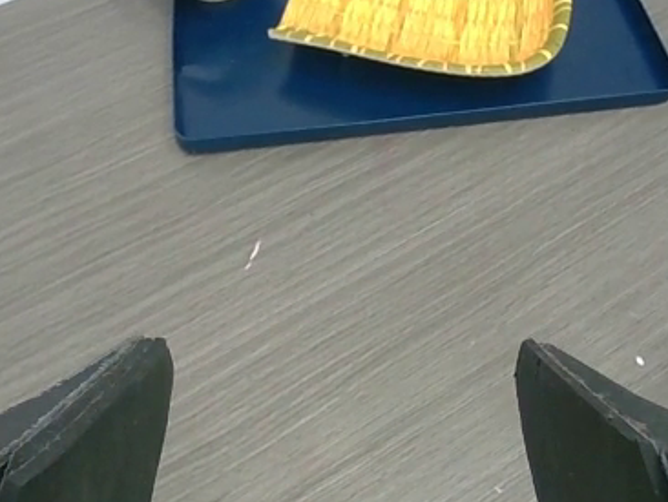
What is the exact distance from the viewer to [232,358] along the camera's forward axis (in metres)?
0.418

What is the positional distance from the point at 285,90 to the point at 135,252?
0.164 metres

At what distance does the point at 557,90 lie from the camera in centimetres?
51.6

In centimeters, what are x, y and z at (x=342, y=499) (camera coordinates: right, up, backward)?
(0.4, -13.0, -37.1)

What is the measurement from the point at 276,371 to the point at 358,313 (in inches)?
2.37

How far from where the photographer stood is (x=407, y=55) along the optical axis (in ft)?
1.669

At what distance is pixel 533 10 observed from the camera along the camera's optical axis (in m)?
0.536

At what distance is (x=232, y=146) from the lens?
0.498 metres

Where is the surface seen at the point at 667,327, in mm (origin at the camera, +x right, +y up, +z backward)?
(197, -45, -413)

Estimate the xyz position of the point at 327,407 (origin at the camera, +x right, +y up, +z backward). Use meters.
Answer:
(-0.003, -0.088, -0.399)

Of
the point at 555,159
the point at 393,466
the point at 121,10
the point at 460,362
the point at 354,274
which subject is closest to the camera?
the point at 393,466

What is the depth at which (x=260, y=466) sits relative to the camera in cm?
38.3

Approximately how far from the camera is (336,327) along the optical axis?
425 mm

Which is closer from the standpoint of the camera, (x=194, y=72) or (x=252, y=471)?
(x=252, y=471)

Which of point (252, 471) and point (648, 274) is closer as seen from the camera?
point (252, 471)

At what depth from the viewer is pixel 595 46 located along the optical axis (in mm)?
539

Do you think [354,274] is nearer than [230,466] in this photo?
No

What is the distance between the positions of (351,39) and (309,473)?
12.10 inches

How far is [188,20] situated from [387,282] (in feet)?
0.925

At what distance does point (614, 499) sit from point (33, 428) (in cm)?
7.8

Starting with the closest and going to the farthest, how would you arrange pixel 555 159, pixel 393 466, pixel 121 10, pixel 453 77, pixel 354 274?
pixel 393 466
pixel 354 274
pixel 555 159
pixel 453 77
pixel 121 10

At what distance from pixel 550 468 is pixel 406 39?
1.501 ft

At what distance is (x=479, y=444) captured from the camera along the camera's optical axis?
0.383m
